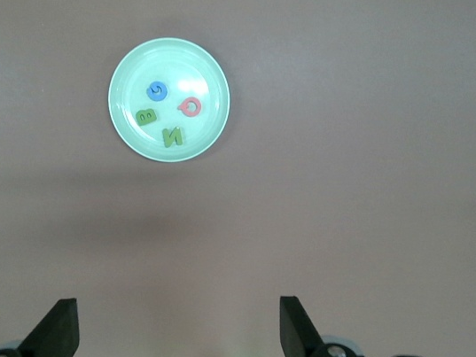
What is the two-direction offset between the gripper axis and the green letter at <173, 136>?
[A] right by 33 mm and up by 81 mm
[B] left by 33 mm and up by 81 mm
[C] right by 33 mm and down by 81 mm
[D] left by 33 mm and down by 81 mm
B
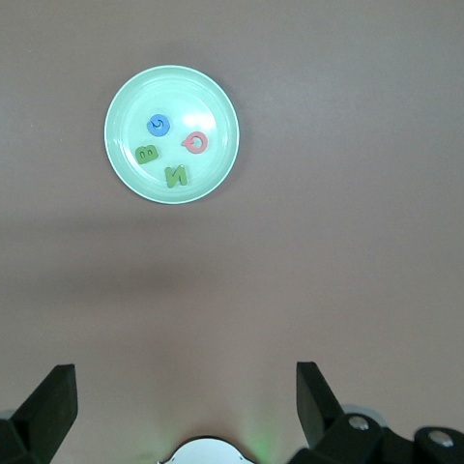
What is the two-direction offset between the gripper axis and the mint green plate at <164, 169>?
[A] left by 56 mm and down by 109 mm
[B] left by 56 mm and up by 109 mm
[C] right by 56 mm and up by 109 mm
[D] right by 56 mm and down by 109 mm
B
